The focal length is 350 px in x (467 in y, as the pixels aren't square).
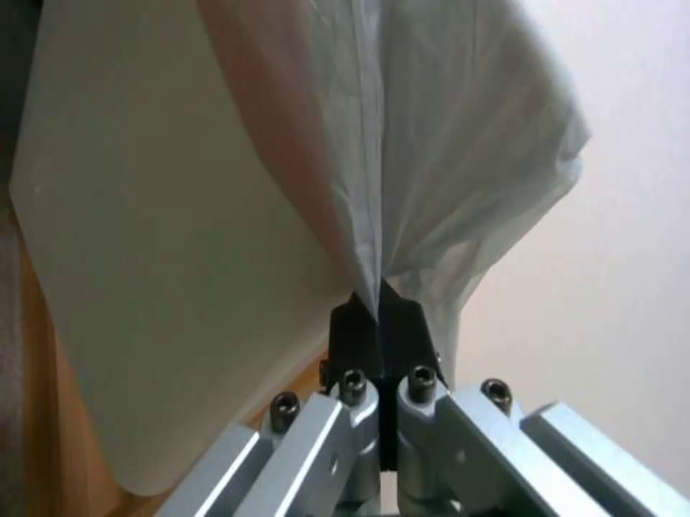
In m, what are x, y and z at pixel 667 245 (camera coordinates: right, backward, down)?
(0.523, -0.561, -0.017)

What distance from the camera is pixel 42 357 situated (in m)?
0.461

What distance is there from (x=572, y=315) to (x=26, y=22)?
86.3 cm

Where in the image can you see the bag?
(445, 144)

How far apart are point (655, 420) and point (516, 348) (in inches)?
7.62

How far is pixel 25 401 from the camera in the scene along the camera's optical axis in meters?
0.441

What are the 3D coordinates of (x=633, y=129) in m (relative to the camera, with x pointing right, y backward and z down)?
(0.525, -0.628, -0.178)

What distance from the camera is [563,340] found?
0.566 metres

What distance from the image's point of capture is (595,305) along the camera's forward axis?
0.568 metres

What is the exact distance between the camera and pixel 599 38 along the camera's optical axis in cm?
69.8

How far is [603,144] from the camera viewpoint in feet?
2.089

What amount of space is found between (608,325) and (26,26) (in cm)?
90.8

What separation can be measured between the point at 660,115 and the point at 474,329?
44.5 cm

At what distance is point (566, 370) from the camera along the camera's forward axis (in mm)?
553

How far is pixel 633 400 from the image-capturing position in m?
0.515
